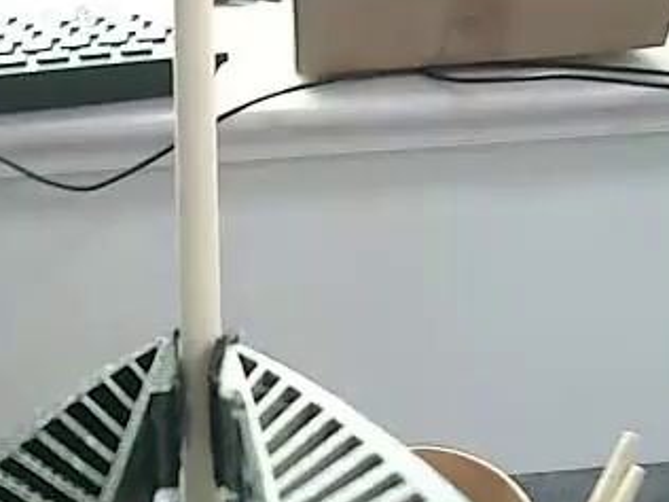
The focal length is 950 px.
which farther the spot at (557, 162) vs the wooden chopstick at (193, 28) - the spot at (557, 162)
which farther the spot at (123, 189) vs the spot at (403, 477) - the spot at (123, 189)
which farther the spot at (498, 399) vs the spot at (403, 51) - the spot at (498, 399)
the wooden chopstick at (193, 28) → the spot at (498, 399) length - 492 mm
